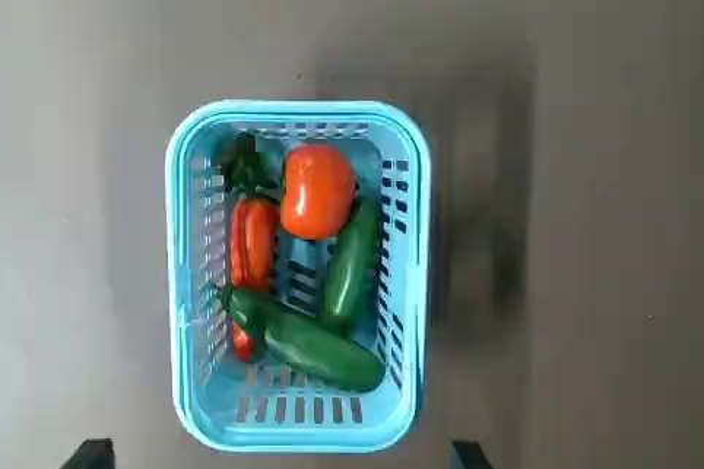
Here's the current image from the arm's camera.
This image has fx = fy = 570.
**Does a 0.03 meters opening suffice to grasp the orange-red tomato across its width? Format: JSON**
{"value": false}

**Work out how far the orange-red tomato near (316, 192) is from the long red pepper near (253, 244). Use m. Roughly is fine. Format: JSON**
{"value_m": 0.09}

